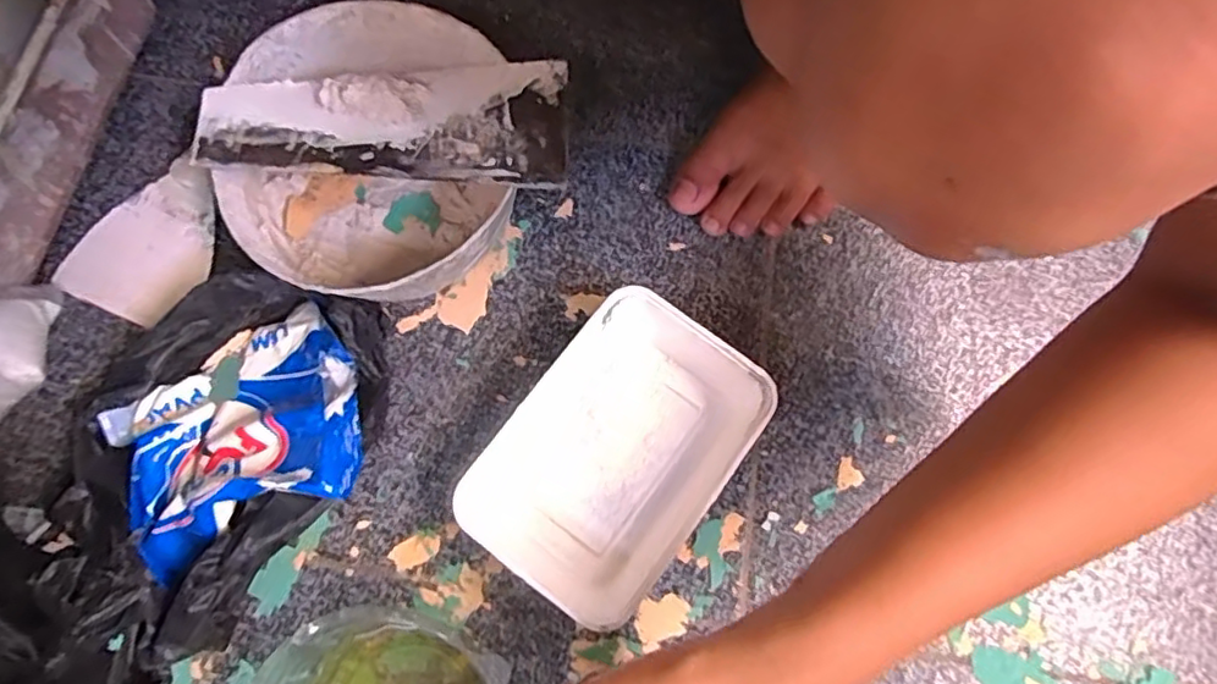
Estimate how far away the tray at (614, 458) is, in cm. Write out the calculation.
Edges: (705, 329), (523, 581)
True span ≈ 18.1 cm
Apparent span = √((705 − 523)² + (581 − 329)²) = 311 px
Focal length ≈ 700 px
Distance = focal length × true span ÷ apparent span = 700 × 18.1 ÷ 311 = 40.7 cm
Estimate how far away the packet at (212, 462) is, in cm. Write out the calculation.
Edges: (126, 501), (359, 383)
True span ≈ 14.9 cm
Apparent span = √((359 − 126)² + (501 − 383)²) = 261 px
Distance = focal length × true span ÷ apparent span = 700 × 14.9 ÷ 261 = 40.0 cm
